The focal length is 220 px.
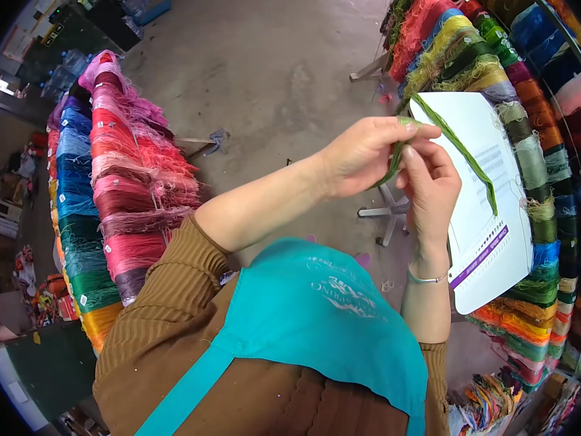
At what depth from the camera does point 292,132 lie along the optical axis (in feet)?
4.576

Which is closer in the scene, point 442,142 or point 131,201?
point 442,142

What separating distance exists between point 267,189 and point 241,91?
5.156 feet

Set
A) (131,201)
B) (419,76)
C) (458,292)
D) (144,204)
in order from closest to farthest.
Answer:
(458,292) → (131,201) → (144,204) → (419,76)

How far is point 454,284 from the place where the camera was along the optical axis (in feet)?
1.340

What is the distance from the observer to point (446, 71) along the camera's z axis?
504 mm

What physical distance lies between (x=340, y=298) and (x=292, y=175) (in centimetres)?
15.1

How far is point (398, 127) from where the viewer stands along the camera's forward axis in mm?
197

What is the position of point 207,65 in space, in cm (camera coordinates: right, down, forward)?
(-71.5, -127.1, 146.6)

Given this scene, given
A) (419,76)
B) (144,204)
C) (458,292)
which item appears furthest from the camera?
(419,76)

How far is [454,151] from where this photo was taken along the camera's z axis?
42.0cm

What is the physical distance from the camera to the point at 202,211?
0.982ft

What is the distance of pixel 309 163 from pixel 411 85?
89.1cm

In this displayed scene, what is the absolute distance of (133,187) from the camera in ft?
1.709

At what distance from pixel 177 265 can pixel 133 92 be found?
0.850m

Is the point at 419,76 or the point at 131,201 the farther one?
the point at 419,76

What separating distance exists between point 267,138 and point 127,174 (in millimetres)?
1051

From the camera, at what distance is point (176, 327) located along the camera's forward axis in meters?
0.170

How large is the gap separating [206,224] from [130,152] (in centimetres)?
51.8

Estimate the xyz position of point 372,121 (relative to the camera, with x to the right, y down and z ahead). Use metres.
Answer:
(0.091, -0.108, 0.220)

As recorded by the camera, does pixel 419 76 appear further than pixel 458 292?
Yes

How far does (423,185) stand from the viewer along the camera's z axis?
209 mm

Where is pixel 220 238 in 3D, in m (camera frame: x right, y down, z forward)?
(-0.094, 0.028, 0.290)
